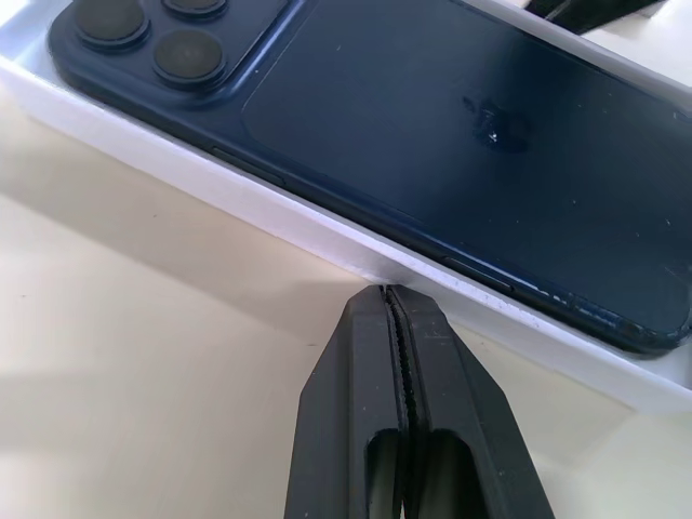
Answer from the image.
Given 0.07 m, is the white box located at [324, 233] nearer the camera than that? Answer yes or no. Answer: No
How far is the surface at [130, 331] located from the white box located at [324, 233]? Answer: About 0.049 m
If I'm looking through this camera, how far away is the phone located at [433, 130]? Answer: About 0.095 m
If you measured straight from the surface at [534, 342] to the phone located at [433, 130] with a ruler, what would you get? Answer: About 0.052 m
